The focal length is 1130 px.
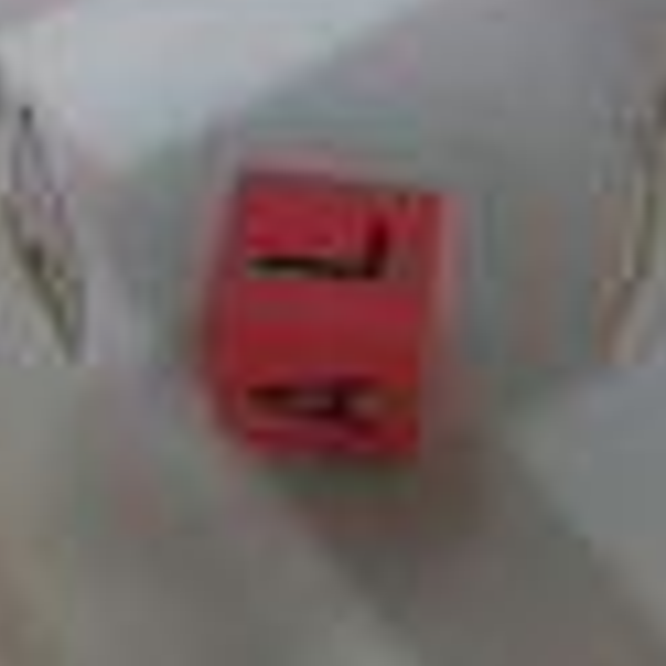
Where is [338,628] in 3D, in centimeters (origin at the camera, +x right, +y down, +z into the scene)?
(0.1, 4.7, 18.3)

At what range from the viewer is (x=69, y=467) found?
19.8 cm

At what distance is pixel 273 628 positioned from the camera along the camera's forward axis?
0.600 ft

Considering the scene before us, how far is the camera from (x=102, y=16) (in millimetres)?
256

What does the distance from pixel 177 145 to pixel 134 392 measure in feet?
0.192

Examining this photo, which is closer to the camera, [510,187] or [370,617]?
[370,617]

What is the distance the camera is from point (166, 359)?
209 mm

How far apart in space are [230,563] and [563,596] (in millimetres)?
55

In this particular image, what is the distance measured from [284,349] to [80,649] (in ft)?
0.190

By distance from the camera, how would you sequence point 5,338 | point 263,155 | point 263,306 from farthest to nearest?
1. point 263,155
2. point 5,338
3. point 263,306

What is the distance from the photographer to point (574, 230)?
0.730 feet

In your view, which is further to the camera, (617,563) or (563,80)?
(563,80)

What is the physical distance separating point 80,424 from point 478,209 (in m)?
0.088

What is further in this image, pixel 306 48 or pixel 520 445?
pixel 306 48

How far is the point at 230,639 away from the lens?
18.2cm

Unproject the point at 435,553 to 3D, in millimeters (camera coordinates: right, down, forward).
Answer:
(17, 37, 189)

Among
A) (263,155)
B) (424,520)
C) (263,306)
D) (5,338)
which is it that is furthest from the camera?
(263,155)

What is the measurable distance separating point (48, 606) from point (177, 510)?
0.025m

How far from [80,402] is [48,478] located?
15mm

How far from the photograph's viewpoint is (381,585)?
0.186 meters

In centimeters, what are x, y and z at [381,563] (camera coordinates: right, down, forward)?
(0.8, 3.8, 18.8)

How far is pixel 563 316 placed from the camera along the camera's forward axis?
21.2cm

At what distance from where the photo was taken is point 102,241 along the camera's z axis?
0.733 ft
